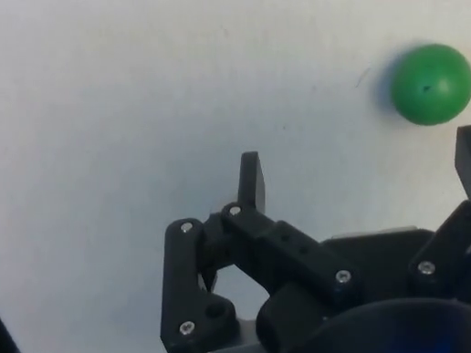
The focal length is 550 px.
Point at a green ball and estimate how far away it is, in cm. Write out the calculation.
Location: (433, 84)
Opposite edges: (431, 44), (431, 125)
Span in pixels = 125 - 44 = 81 px
True span ≈ 4.3 cm
Distance from the camera = focal length · true span / span in pixels = 550 · 4.3 / 81 = 29.2 cm
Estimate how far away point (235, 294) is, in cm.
44.6
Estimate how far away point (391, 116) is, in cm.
34.4
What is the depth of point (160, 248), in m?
0.419
